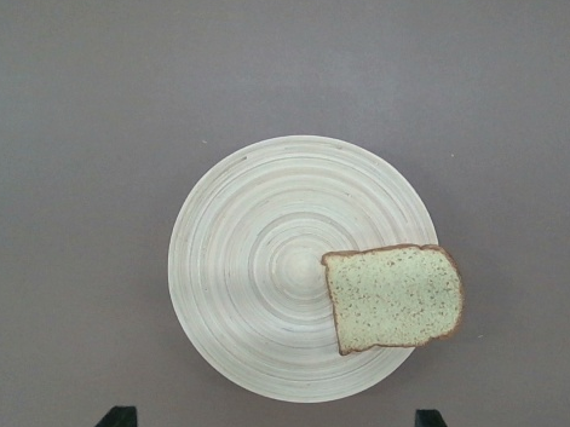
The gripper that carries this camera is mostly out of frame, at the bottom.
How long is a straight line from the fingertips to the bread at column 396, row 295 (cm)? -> 35.5 cm
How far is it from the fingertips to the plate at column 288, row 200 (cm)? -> 38.0 cm
